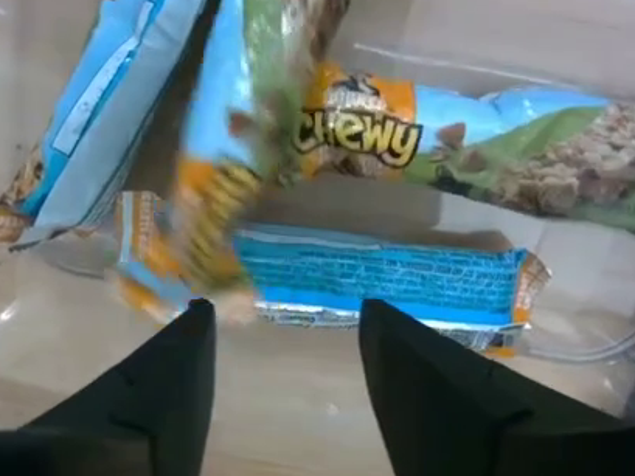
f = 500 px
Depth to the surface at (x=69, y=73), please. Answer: 15.1 centimetres.
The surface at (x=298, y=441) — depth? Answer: 19.6 centimetres.
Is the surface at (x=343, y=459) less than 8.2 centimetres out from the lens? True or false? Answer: False.
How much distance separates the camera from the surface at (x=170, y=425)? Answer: 6.2 centimetres.
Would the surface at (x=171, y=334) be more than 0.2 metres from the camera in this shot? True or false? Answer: False.
